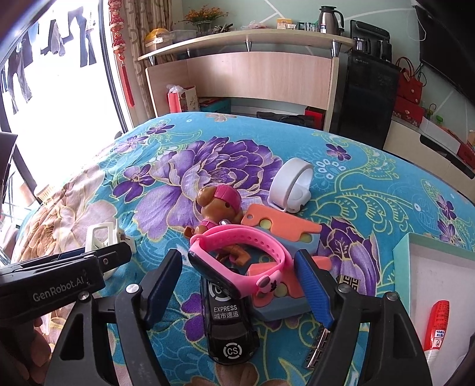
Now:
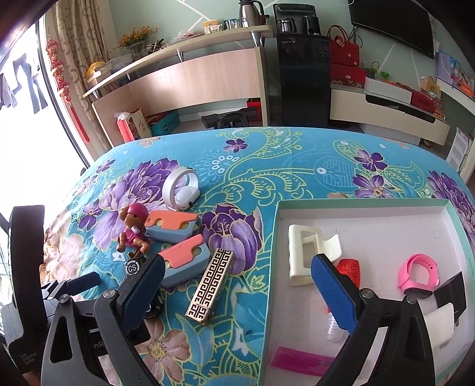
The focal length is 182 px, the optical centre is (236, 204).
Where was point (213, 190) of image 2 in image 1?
[325, 198]
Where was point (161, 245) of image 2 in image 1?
[260, 256]
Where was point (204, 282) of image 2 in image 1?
hidden
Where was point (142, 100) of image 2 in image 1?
[198, 79]
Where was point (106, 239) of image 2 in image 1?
[158, 223]
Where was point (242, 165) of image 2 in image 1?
[351, 177]
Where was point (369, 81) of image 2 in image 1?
[425, 122]
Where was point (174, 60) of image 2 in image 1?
[240, 47]
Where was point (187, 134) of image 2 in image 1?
[272, 122]
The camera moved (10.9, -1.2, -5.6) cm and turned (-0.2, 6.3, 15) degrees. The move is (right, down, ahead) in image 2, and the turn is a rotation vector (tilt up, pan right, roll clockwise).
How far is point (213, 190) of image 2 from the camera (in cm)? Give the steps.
Match in image 1: (325, 198)
Lens distortion: too large to triangulate
Depth ≈ 26.0 cm
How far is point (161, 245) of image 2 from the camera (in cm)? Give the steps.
Match in image 1: (260, 256)
Lens distortion: too large to triangulate
Depth ≈ 21.2 cm
